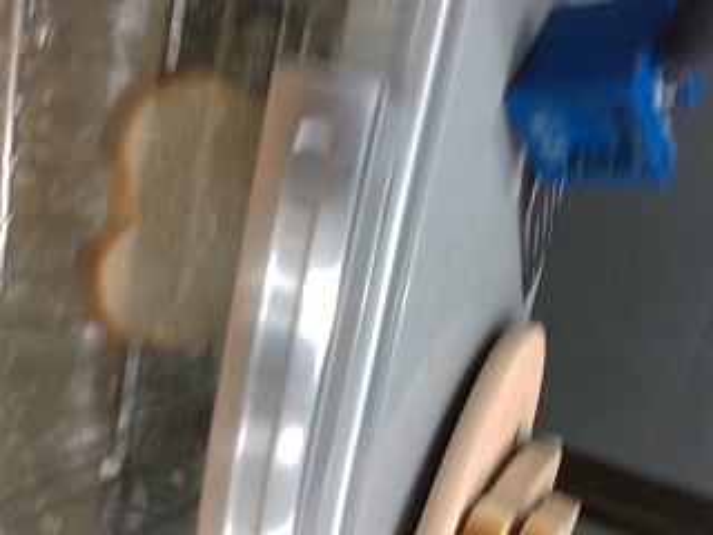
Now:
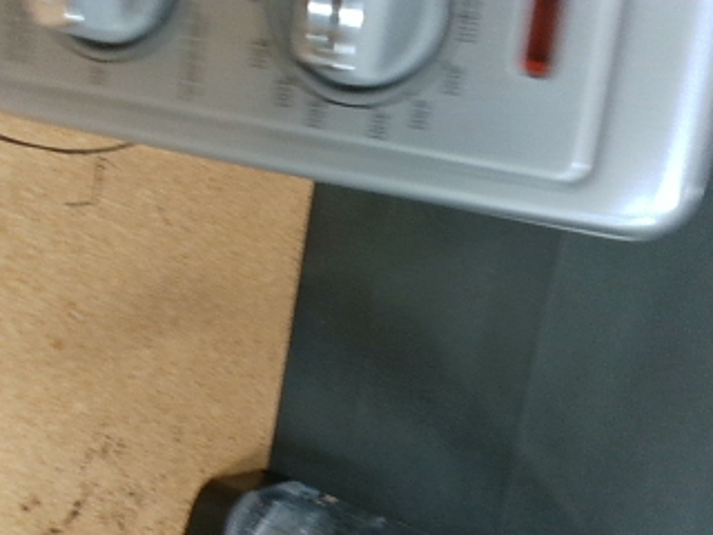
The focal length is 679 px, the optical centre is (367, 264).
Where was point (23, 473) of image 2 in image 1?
out of view
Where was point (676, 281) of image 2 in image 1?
out of view
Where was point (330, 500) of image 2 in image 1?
out of view
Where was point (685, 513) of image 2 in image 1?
out of view
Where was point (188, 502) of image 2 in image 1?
out of view
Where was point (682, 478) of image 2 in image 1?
out of view
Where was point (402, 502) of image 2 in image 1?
out of view
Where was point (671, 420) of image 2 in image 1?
out of view
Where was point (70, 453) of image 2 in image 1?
out of view
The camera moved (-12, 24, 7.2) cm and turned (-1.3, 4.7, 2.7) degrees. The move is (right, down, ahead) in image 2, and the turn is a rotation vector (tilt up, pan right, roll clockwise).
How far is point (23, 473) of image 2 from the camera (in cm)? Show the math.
In image 1: out of view, so can't triangulate
Depth ≈ 32.5 cm
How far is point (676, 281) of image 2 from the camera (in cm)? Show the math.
In image 1: out of view, so can't triangulate
Depth ≈ 44.1 cm
